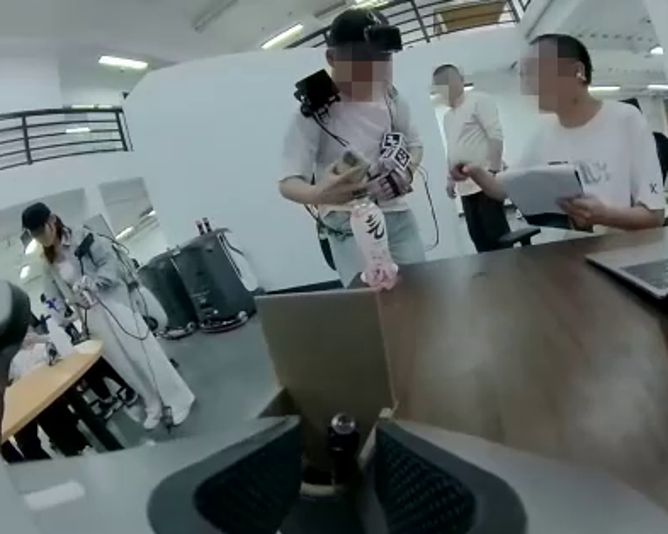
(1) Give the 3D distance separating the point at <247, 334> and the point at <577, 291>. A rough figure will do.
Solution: around 276 centimetres
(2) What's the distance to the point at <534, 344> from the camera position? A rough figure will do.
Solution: around 24 centimetres
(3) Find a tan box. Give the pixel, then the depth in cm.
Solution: <325, 349>, 13 centimetres
